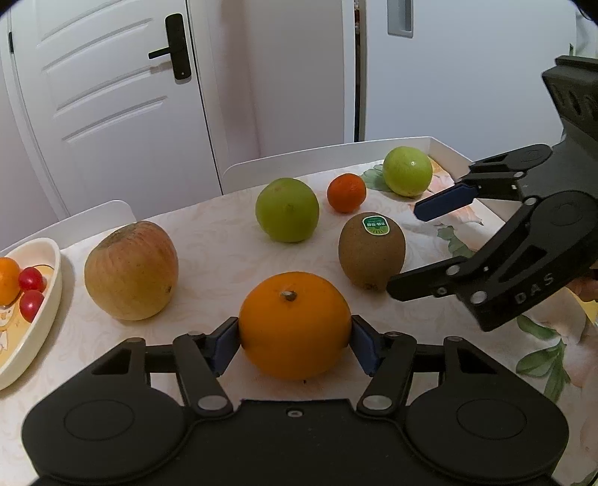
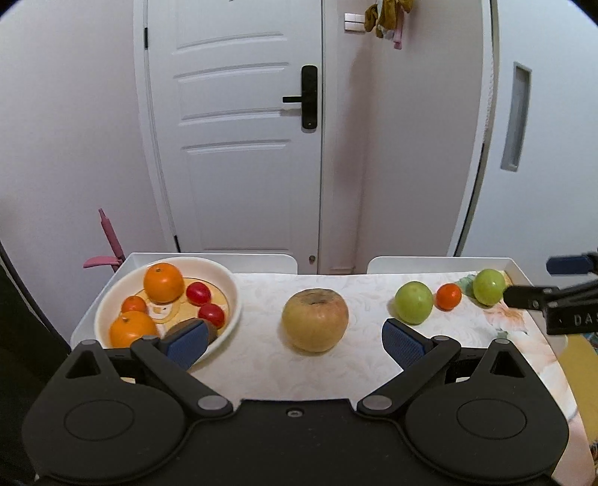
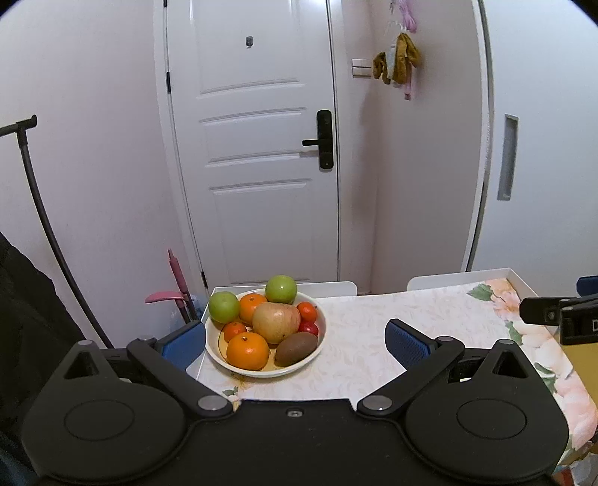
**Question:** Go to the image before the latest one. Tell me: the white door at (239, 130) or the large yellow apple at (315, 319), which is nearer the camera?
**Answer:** the large yellow apple

